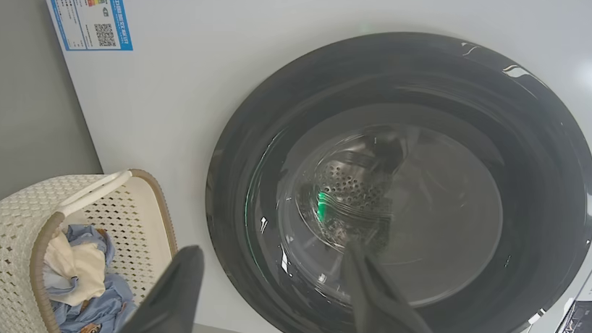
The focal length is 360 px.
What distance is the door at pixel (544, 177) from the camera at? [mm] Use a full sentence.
The door at pixel (544, 177) is at a depth of 377 millimetres.
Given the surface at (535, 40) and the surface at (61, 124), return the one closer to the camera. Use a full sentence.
Comparing the surface at (535, 40) and the surface at (61, 124), the smaller distance from the camera belongs to the surface at (535, 40).
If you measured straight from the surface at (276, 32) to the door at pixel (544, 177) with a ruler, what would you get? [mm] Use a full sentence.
The surface at (276, 32) and the door at pixel (544, 177) are 320 millimetres apart.
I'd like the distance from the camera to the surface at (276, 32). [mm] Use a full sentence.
The camera is separated from the surface at (276, 32) by 394 millimetres.
